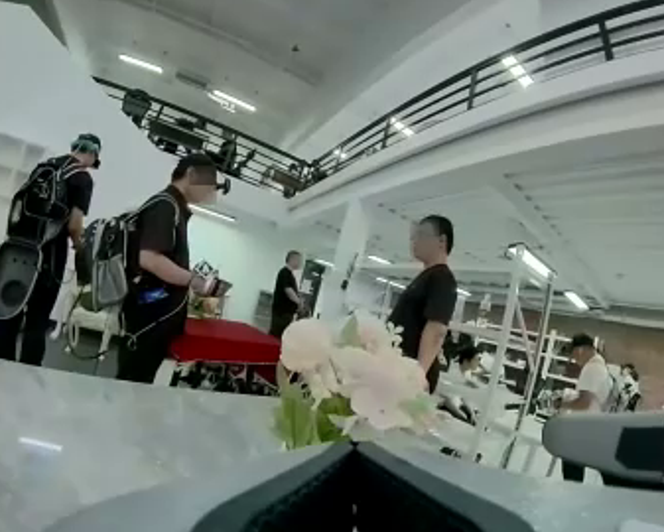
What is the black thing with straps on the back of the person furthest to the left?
It is a backpack.
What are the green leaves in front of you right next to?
The green leaves are next to pale pink and white flowers.
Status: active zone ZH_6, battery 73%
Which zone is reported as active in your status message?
ZH_6
Now determine: the red-covered table at (x=225, y=341) or the spot at pixel (x=172, y=73), which is farther from the camera?
the spot at pixel (x=172, y=73)
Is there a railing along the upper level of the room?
Yes, a dark railing runs along the upper level.
